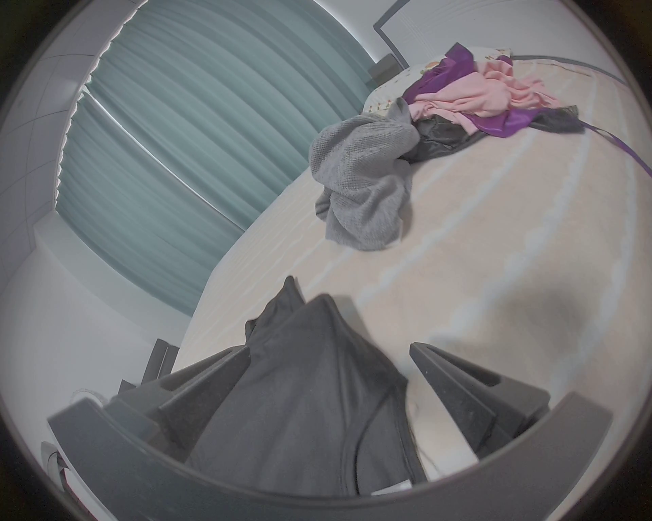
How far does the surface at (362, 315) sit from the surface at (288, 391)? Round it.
11 cm
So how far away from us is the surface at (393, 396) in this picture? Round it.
9 cm
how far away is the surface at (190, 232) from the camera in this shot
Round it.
142 cm
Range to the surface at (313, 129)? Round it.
113 cm
